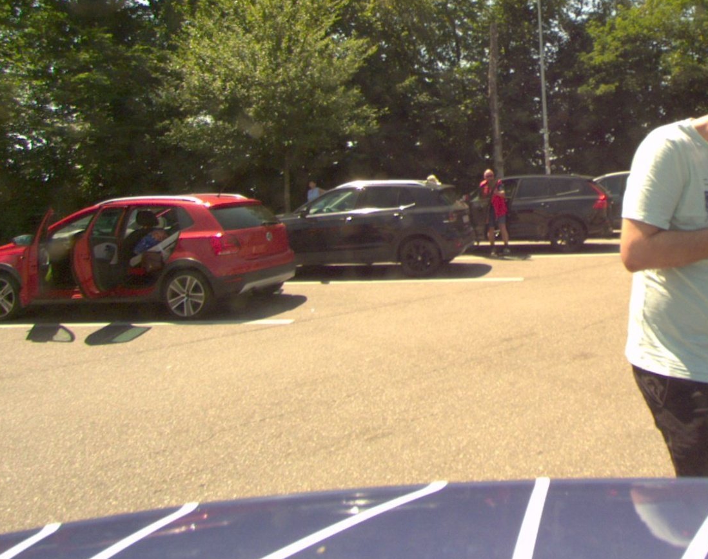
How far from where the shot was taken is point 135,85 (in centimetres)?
2357

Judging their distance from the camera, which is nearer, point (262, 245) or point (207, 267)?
point (207, 267)

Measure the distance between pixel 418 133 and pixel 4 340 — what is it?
19.5 m

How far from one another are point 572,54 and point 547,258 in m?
17.7

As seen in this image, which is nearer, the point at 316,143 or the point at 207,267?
the point at 207,267

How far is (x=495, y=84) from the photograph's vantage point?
23940 millimetres

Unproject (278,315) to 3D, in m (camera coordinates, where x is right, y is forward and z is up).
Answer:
(-0.84, 8.54, -0.44)

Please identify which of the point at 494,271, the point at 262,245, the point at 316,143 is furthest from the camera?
the point at 316,143

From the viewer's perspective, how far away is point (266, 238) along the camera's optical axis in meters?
8.36

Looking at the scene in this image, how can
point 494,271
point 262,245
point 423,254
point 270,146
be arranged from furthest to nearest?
point 270,146
point 494,271
point 423,254
point 262,245

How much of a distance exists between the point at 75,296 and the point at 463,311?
5.10 meters

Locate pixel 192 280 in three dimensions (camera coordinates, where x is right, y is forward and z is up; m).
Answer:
(-1.67, 7.70, 0.04)

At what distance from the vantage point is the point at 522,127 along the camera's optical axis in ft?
90.3

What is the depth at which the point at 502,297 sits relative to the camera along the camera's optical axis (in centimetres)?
828

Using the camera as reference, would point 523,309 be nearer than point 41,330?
Yes

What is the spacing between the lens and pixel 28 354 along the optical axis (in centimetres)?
778

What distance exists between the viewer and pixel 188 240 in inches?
311

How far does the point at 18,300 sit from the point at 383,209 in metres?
4.95

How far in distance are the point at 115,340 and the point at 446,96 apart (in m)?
18.3

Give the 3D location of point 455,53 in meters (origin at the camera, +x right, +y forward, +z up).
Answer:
(4.74, 27.11, 10.71)

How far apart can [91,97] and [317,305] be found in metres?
19.2

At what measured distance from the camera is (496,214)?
11.6 metres

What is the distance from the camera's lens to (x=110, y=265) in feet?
26.9
